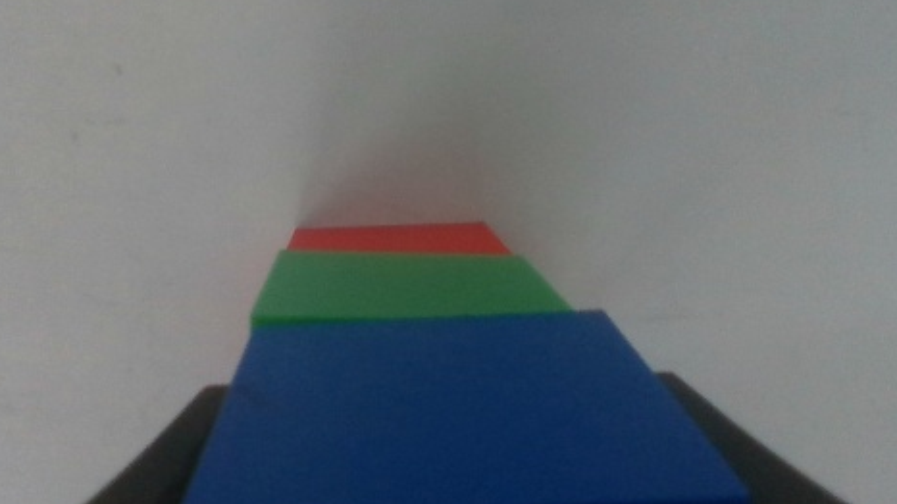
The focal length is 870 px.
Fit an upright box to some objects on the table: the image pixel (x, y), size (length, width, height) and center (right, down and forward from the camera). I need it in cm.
- red block: [435, 237], [5.4, 0.6, 1.7], [-1.3, -0.4, 22.5] cm

